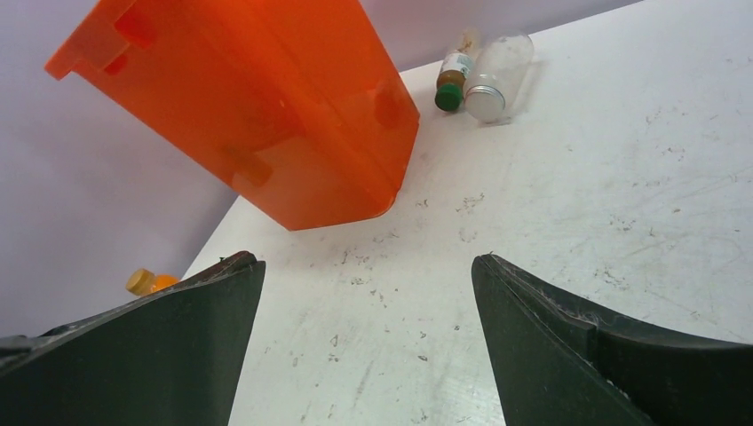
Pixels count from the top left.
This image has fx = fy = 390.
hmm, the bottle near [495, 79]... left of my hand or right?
Confirmed: right.
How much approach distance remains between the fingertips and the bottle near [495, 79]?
Roughly 378mm ahead of the tips.
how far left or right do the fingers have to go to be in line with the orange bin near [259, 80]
It's 113mm to the left.
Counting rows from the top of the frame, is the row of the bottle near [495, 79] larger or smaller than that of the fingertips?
The row number is smaller for the bottle near [495, 79].
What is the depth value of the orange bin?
About 393mm from the camera.
